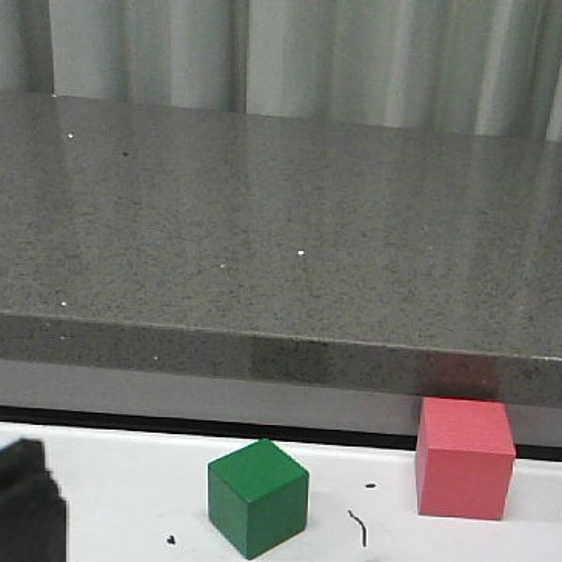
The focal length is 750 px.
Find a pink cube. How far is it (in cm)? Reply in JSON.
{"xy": [467, 453], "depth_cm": 50.0}
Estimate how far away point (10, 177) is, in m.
0.773
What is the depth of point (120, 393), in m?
0.576
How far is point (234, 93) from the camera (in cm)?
110.2
